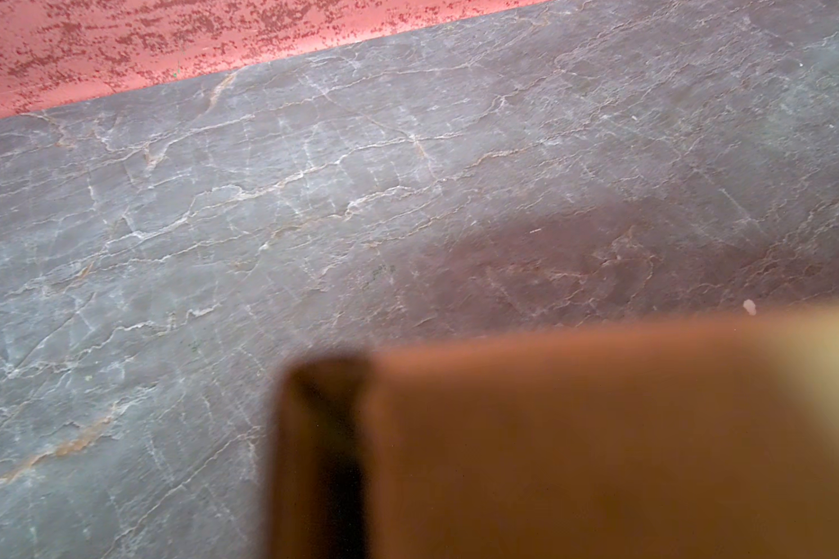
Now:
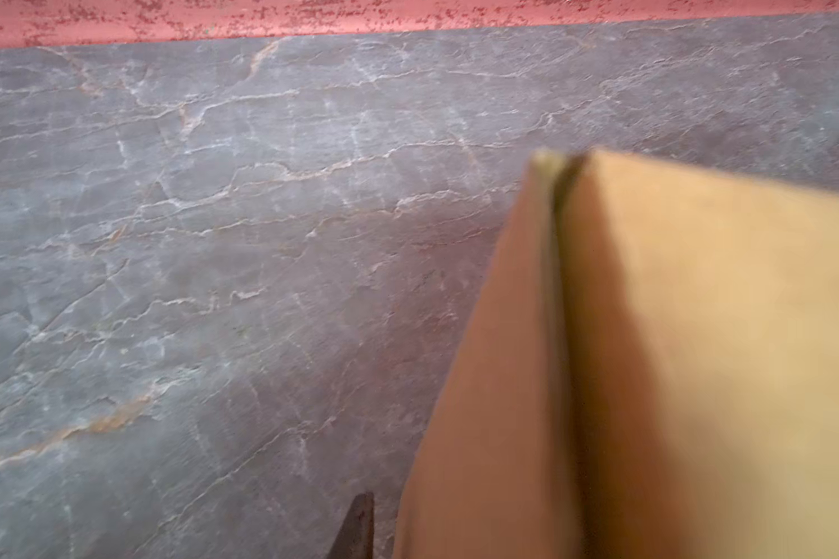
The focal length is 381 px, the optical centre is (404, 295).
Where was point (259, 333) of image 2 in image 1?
[213, 346]
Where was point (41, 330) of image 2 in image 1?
[16, 367]
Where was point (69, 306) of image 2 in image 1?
[41, 342]
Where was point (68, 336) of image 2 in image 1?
[39, 369]
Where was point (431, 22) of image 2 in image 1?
[386, 29]
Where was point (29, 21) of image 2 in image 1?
[16, 92]
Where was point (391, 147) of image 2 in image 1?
[343, 153]
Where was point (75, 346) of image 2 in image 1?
[45, 378]
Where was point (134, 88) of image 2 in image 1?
[104, 136]
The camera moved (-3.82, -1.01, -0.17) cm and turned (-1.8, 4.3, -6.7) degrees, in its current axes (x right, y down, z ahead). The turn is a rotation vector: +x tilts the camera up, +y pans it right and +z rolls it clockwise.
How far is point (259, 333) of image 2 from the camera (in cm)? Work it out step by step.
Same point in image 1: (213, 346)
Lens distortion: small
With the camera's turn undone = (213, 346) rotated by (1.8, -4.3, 6.7) degrees = (172, 311)
Disparity in x = 172 − 259 = -87 px
Pixels from centre = 172 − 404 = -232 px
Depth = (focal length × move right − pixels from centre × move ahead) / disparity = (381 × (-3.82) − (-232) × (-0.17)) / (-87) = (-1455.42 − 39.44) / (-87) = -1494.86 / (-87) = 17.2 cm
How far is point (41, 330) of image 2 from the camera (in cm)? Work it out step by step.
Same point in image 1: (16, 367)
Lens distortion: small
With the camera's turn undone = (16, 367) rotated by (1.8, -4.3, 6.7) degrees = (-51, 309)
Disparity in x = -51 − 41 = -92 px
Pixels from centre = -51 − 404 = -455 px
Depth = (focal length × move right − pixels from centre × move ahead) / disparity = (381 × (-3.82) − (-455) × (-0.17)) / (-92) = (-1455.42 − 77.35) / (-92) = -1532.77 / (-92) = 16.7 cm
